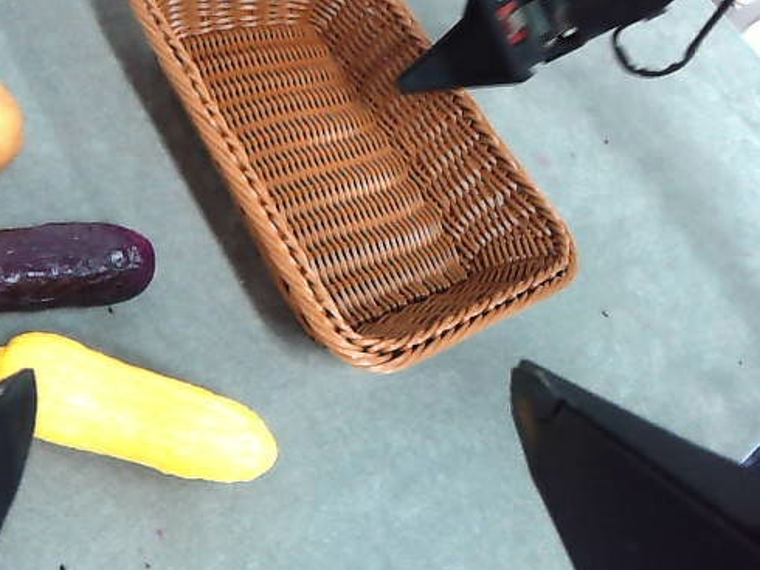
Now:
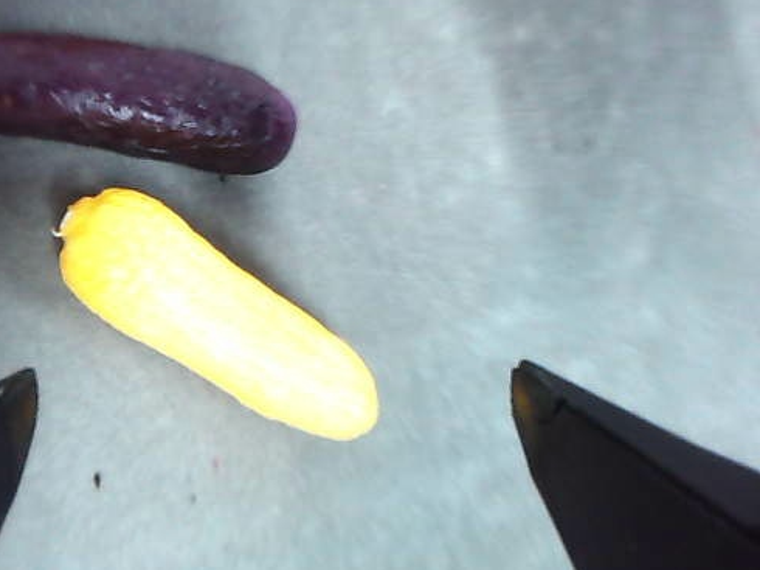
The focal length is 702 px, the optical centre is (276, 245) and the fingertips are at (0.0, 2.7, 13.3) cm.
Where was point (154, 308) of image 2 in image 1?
[68, 411]
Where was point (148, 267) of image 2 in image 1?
[55, 382]
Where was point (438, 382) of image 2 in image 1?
[330, 419]
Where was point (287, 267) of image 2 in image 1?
[181, 363]
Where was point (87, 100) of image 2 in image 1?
out of view
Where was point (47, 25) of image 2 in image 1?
out of view
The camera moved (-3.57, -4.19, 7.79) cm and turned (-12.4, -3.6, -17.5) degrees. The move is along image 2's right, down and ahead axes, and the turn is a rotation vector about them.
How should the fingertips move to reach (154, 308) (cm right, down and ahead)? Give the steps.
Match in image 1: (68, 411)
Lens distortion: small
Corrected for the turn = (68, 411) rotated by (12.4, 3.6, 17.5) degrees = (102, 196)
Shift in y = 196 − 308 = -112 px
Pixels from centre = 196 − 245 = -49 px
Depth = (focal length × move down − pixels from centre × move ahead) ÷ shift = (702 × (-4.19) − (-49) × 7.79) ÷ (-112) = (-2941.38 − (-381.71)) ÷ (-112) = -2559.67 ÷ (-112) = 22.9 cm
Right of the camera = (x − centre x) × depth ÷ focal length = (154 − 276) × 22.9 ÷ 702 = -4.0 cm
Down from the camera = (y − centre y) × depth ÷ focal length = (308 − 245) × 22.9 ÷ 702 = 2.1 cm
From the fingertips = (right, down, depth) − fingertips = (-4.0, 2.1, 22.9) − (0.0, 2.7, 13.3) = (-4.0, -0.6, 9.6) cm
If I closed now, would that point be between the fingertips? no
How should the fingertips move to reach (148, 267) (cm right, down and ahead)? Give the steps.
Match in image 1: (55, 382)
Lens distortion: small
Corrected for the turn = (55, 382) rotated by (12.4, 3.6, 17.5) degrees = (97, 166)
Shift in y = 166 − 267 = -101 px
Pixels from centre = 166 − 245 = -79 px
Depth = (focal length × move down − pixels from centre × move ahead) ÷ shift = (702 × (-4.19) − (-79) × 7.79) ÷ (-101) = (-2941.38 − (-615.41)) ÷ (-101) = -2325.97 ÷ (-101) = 23.0 cm
Right of the camera = (x − centre x) × depth ÷ focal length = (148 − 276) × 23.0 ÷ 702 = -4.2 cm
Down from the camera = (y − centre y) × depth ÷ focal length = (267 − 245) × 23.0 ÷ 702 = 0.7 cm
From the fingertips = (right, down, depth) − fingertips = (-4.2, 0.7, 23.0) − (0.0, 2.7, 13.3) = (-4.2, -2.0, 9.7) cm
If I closed now, would that point be between the fingertips? no
